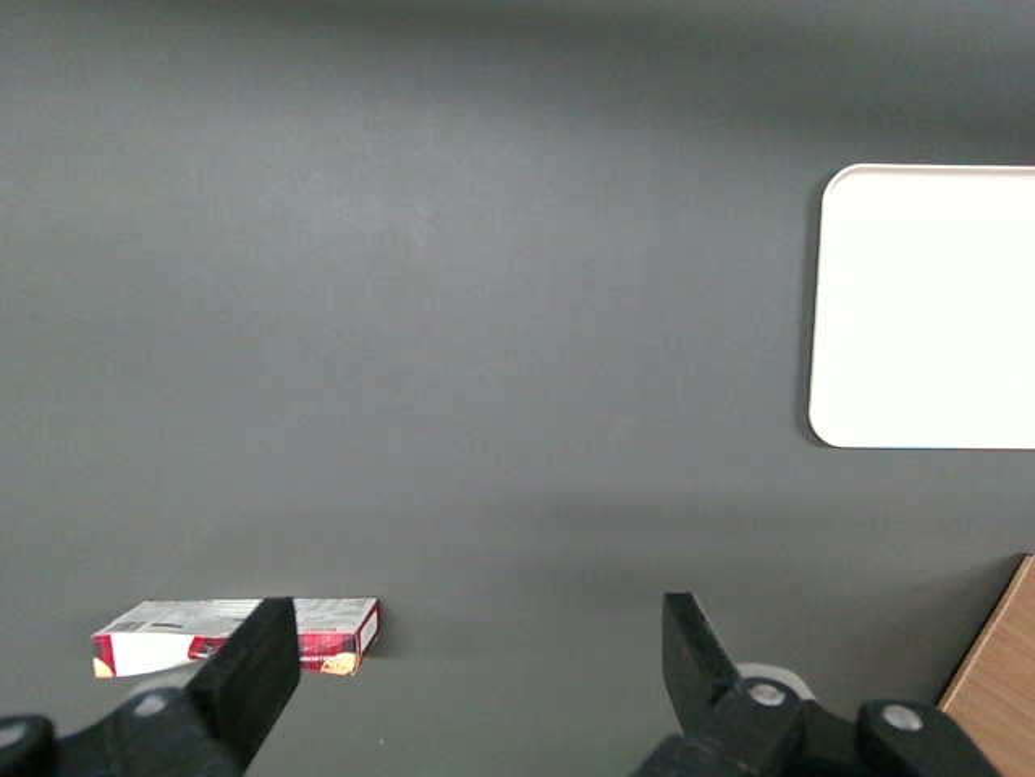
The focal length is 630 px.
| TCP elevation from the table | 17.6 inches |
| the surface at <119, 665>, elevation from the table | 3.6 inches |
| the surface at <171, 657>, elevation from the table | 3.6 inches |
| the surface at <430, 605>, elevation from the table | 0.0 inches |
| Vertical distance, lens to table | 23.8 inches |
